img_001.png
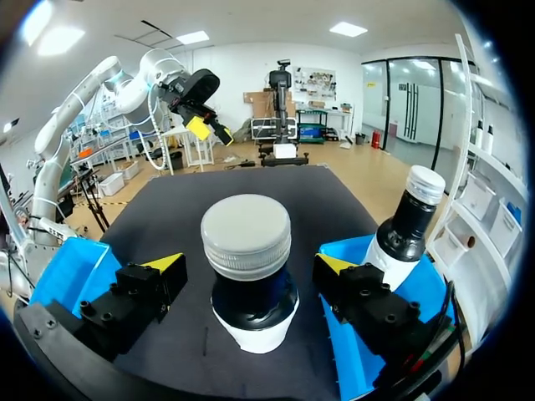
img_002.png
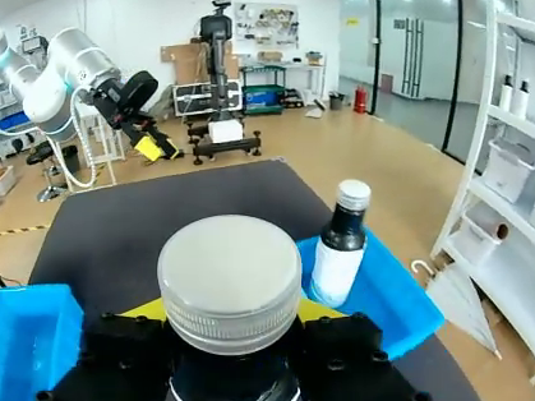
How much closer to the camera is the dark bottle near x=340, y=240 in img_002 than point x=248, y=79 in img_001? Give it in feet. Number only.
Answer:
10.2
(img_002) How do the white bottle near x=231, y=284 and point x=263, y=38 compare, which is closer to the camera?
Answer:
white bottle near x=231, y=284
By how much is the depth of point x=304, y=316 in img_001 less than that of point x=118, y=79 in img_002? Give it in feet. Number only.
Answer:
0.7
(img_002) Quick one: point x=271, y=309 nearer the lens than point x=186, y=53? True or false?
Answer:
true
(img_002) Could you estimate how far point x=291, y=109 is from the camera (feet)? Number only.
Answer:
14.1
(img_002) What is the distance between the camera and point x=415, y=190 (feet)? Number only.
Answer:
7.3
